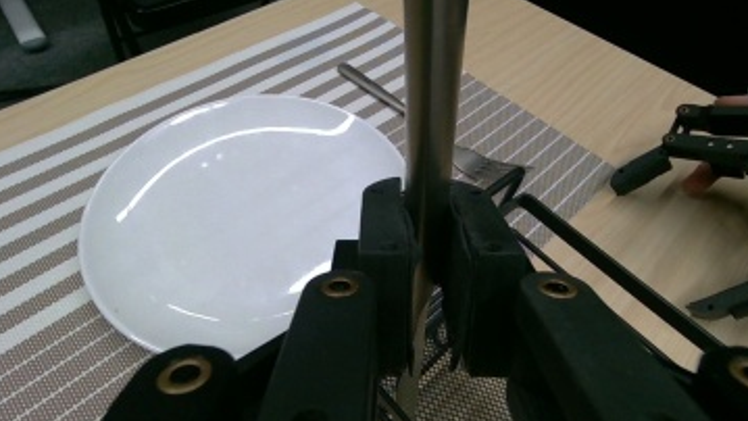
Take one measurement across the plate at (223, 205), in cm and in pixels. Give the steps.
Actual span ≈ 19.1 cm
Edge pixels: (129, 335), (310, 101)
Span in the image = √((310 − 129)² + (335 − 101)²) = 296 px
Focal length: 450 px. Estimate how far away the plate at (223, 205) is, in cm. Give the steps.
Depth = focal length × actual span ÷ span in the image = 450 × 19.1 ÷ 296 = 29.0 cm
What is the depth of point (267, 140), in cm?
32.4
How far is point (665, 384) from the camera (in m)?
0.052
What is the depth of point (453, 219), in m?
0.090
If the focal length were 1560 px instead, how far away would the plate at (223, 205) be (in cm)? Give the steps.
Depth = focal length × actual span ÷ span in the image = 1560 × 19.1 ÷ 296 = 100.7 cm
